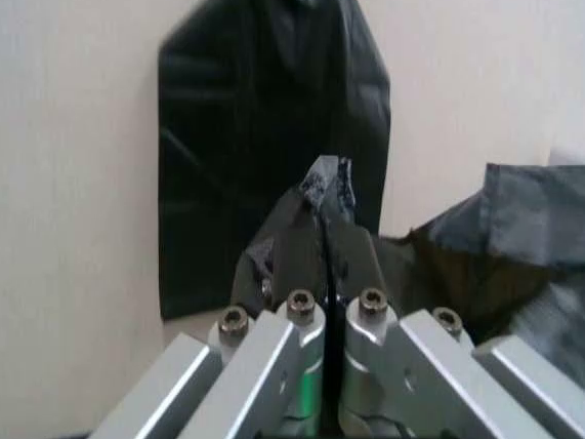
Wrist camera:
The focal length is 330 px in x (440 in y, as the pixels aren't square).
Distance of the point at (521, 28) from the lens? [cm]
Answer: 51.8 cm
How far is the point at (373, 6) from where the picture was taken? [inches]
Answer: 16.9 in
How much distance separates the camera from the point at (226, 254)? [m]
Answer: 0.416 m
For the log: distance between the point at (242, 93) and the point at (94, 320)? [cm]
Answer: 28.0 cm
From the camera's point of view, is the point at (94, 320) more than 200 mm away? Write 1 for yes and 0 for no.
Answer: 1
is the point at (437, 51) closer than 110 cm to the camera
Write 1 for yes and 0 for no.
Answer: 1
